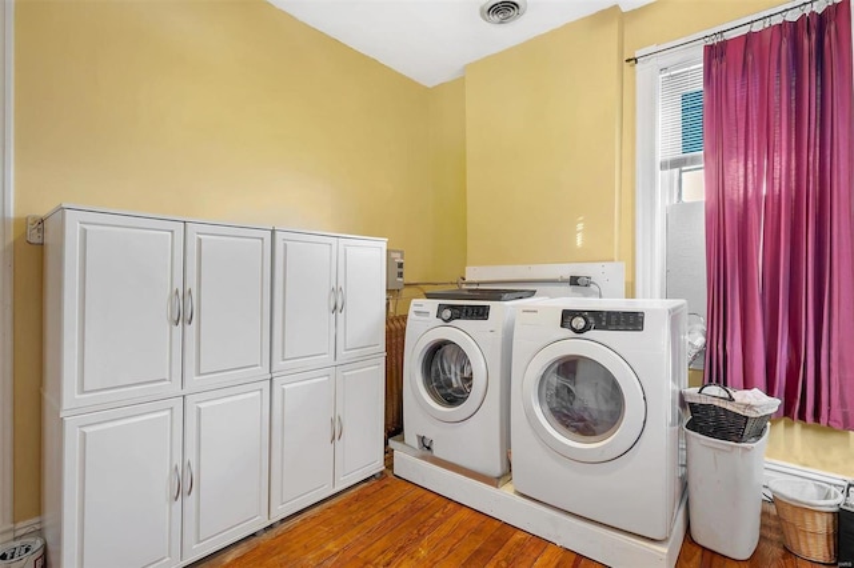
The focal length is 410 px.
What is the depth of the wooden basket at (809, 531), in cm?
161.3
